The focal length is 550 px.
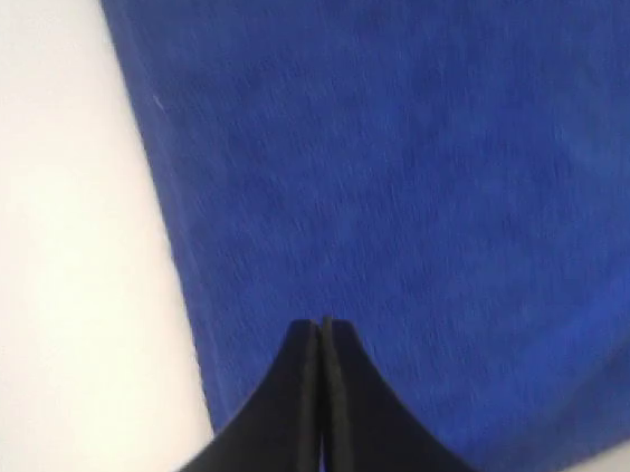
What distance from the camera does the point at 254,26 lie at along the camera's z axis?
178 mm

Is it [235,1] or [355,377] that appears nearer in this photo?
[355,377]

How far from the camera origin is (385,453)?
0.233ft

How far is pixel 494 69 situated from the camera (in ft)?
0.628

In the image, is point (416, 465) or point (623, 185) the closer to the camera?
point (416, 465)

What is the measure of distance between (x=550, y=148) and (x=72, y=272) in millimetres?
168

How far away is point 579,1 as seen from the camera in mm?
194

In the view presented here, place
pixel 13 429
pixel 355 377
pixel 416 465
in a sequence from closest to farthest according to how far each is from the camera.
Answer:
pixel 416 465
pixel 355 377
pixel 13 429

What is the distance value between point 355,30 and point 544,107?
7.3cm

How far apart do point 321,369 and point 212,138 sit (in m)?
0.107

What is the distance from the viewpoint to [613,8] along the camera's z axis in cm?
19.6

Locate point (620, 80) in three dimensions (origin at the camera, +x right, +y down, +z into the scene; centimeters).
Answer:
(11.0, -5.6, 19.9)

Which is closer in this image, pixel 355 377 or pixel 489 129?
pixel 355 377

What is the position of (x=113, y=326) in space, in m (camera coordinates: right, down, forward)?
(-0.065, 0.029, 0.178)

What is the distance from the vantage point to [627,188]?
203 millimetres

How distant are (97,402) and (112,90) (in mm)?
99

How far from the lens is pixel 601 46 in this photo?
0.196m

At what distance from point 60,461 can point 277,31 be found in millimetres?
154

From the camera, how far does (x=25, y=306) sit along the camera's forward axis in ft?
0.567

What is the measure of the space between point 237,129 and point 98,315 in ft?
0.243

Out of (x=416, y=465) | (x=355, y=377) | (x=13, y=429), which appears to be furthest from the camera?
(x=13, y=429)

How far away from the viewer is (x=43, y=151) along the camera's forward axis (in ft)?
0.558

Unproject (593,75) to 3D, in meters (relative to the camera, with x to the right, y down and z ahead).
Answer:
(0.100, -0.058, 0.197)
